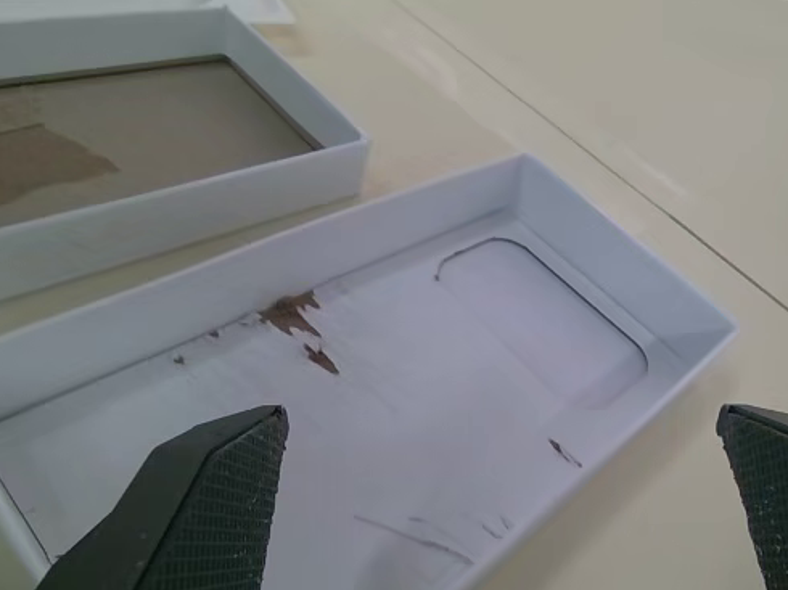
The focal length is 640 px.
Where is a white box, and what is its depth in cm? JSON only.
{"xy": [483, 343], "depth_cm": 20.5}
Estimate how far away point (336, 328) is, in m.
0.19
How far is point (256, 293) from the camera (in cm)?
18.1
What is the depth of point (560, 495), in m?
0.16
